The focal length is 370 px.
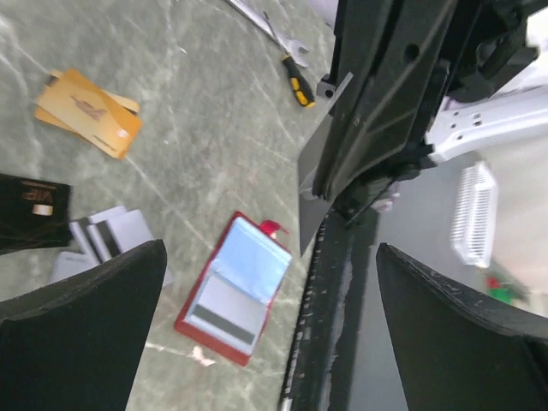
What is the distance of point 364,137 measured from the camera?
0.190m

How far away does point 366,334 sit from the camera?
577mm

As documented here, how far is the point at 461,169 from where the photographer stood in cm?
92.4

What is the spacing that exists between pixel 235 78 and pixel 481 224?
0.690 m

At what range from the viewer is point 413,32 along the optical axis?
0.571 ft

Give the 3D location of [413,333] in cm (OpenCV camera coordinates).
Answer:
(4.1, 3.7, 10.6)

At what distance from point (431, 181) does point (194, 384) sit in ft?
2.143

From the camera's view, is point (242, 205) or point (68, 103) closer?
point (68, 103)

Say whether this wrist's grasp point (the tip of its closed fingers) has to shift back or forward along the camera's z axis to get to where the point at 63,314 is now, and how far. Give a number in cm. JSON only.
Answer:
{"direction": "back", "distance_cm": 6.6}

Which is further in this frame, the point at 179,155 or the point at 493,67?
the point at 179,155

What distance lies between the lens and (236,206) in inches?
18.76

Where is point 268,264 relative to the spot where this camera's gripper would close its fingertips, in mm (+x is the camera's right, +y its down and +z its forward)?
(-5, 57, 327)

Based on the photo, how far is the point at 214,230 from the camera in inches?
17.70

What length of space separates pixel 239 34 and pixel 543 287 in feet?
8.667

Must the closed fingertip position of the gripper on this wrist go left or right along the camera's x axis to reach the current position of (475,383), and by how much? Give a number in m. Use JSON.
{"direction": "right", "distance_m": 0.042}

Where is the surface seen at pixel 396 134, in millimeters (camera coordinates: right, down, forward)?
(72, -41, 213)

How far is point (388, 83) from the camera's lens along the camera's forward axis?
7.11 inches

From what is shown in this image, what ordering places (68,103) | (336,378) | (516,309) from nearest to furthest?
1. (516,309)
2. (68,103)
3. (336,378)

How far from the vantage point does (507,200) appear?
59.00 inches

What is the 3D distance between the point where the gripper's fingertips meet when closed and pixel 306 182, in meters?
0.069

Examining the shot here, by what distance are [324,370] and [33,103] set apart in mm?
469

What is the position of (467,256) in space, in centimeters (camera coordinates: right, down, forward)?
(44.1, 11.6, 82.6)

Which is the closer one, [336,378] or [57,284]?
[57,284]

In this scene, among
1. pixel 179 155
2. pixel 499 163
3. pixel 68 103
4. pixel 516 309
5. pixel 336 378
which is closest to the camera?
pixel 516 309

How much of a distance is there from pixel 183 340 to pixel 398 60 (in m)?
0.347

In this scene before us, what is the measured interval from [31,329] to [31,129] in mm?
343

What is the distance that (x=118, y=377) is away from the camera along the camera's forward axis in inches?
4.36
